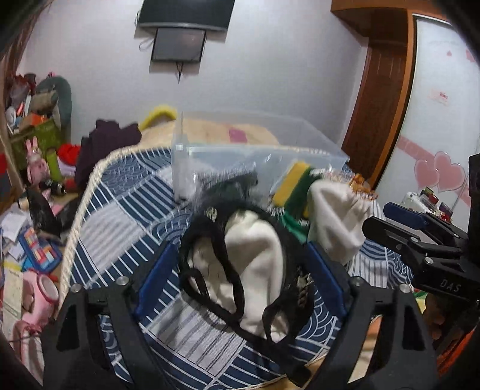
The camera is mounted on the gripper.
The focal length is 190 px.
Input: From where this photo was taken, how far away is the wooden door at pixel (378, 89)?
A) 69.0 centimeters B) 301.5 centimeters C) 144.3 centimeters
Output: C
Input: Which is nearer to us in this shot, the spot at pixel (365, 84) or the spot at pixel (295, 154)?
A) the spot at pixel (365, 84) B) the spot at pixel (295, 154)
Output: B
Input: delta depth the spot at pixel (171, 65) vs the spot at pixel (381, 250)?
A) 90.8 centimeters B) 58.0 centimeters
Output: A
Input: Which sits in front relative to the camera, the spot at pixel (318, 261) or the spot at pixel (136, 97)?
A) the spot at pixel (136, 97) B) the spot at pixel (318, 261)
Output: B
Input: Distance of the wooden door at pixel (378, 89) relative to the spot at pixel (365, 84)?
A) 21.9 centimeters B) 43.9 centimeters
Output: A
